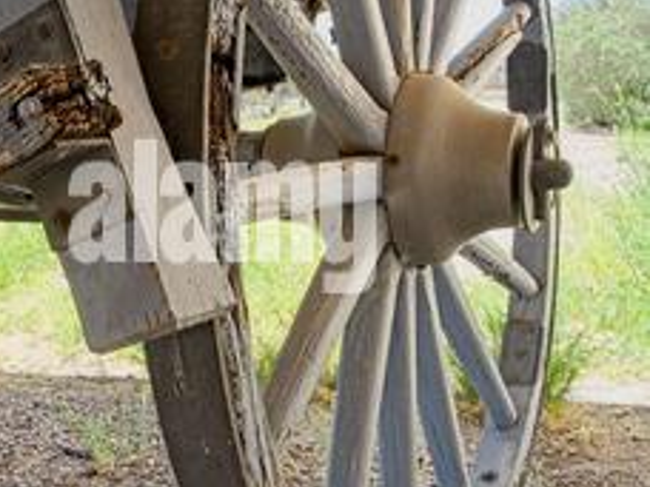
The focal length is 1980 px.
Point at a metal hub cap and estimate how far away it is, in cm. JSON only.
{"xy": [451, 169], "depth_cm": 252.7}
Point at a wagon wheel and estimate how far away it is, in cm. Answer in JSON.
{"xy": [386, 126], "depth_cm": 254.5}
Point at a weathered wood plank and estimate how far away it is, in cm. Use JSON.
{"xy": [98, 29], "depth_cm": 203.1}
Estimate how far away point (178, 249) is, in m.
2.03
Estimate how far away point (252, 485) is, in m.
2.14
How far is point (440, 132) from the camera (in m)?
2.54
